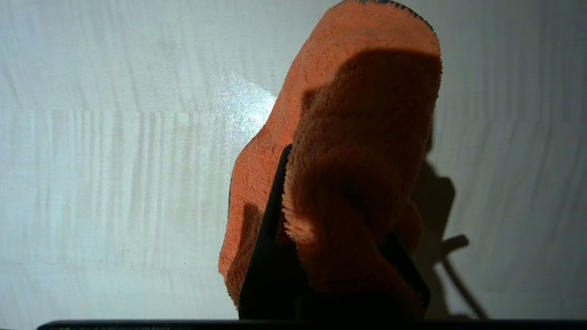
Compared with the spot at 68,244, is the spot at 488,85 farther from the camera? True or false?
False
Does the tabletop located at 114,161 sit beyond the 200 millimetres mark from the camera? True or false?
True
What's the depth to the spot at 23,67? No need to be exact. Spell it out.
Two hundred thirty-nine millimetres
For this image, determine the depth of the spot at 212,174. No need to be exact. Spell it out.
Two hundred thirty-eight millimetres
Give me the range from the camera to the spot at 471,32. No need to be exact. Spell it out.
Two hundred six millimetres
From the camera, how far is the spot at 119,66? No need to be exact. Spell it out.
Two hundred thirty-two millimetres
